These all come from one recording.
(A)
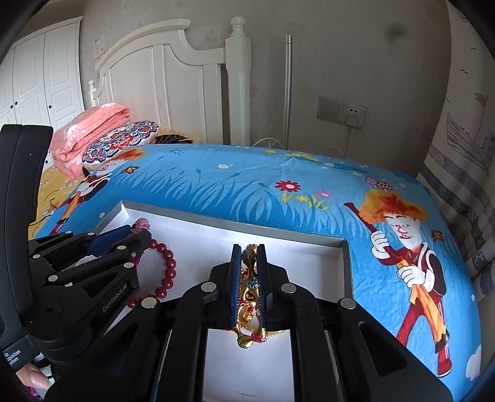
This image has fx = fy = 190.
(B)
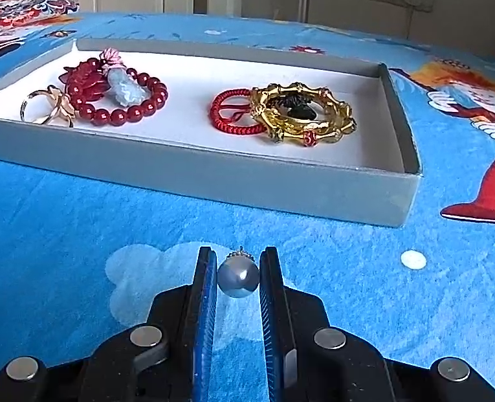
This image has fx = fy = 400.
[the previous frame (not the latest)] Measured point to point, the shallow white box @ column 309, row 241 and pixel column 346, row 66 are 626 mm apart.
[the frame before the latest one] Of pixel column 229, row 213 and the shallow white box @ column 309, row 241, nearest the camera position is the shallow white box @ column 309, row 241.
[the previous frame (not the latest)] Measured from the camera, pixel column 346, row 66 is 453 mm away.
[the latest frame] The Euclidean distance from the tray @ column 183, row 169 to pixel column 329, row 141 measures 104 mm.
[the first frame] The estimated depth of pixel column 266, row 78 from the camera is 599 mm.
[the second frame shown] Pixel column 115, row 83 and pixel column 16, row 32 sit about 340 mm from each other.
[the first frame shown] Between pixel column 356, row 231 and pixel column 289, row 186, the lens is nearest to pixel column 356, row 231.
